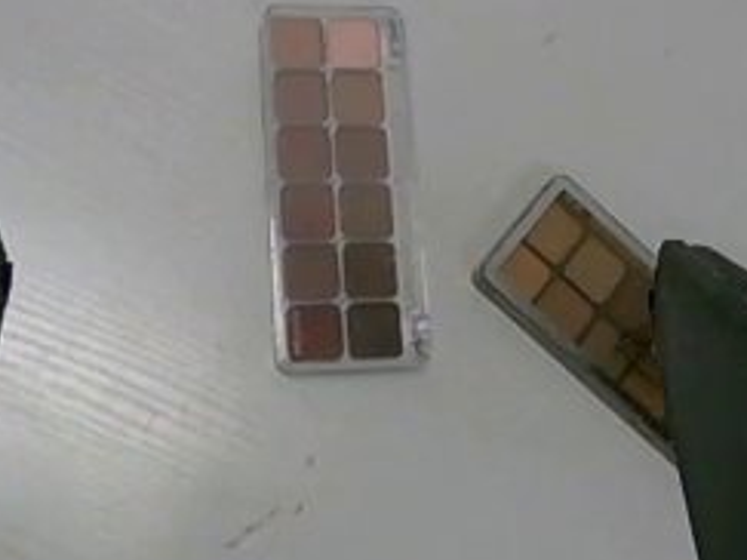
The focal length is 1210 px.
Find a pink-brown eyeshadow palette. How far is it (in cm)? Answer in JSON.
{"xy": [351, 315], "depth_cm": 41.2}
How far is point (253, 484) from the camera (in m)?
0.393
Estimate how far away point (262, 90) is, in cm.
42.9
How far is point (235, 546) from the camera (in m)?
0.387
